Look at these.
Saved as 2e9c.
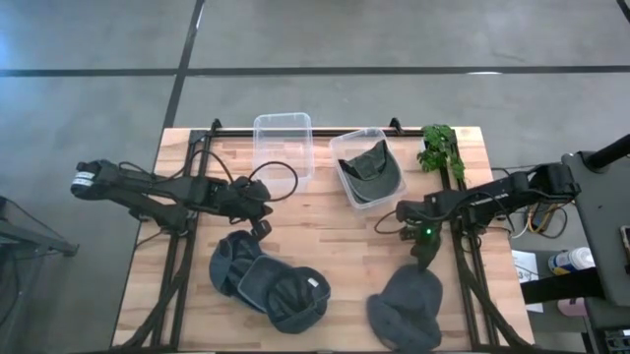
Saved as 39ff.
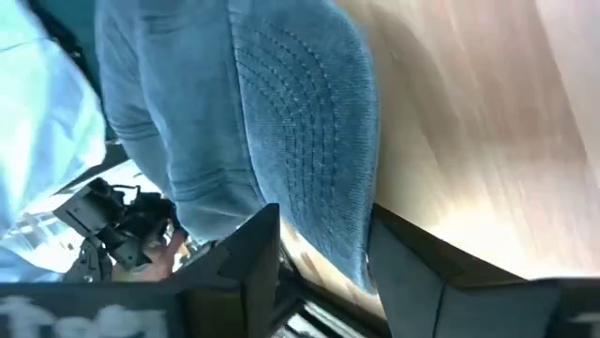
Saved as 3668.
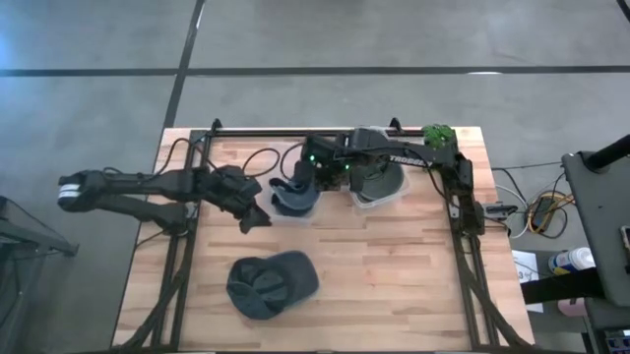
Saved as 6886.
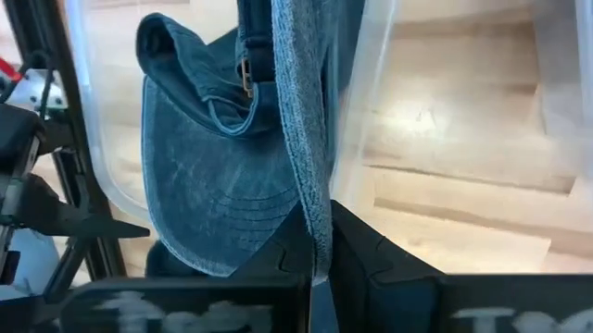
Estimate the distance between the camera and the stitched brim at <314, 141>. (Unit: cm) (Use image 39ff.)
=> Depth: 11.2 cm.
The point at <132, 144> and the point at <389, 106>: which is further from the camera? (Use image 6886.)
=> The point at <132, 144> sits farther back.
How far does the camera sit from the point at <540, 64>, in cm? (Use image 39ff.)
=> Close to 7.5 cm.
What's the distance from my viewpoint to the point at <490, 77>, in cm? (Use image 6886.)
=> I'd estimate 23.9 cm.
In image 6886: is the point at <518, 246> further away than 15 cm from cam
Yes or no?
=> yes
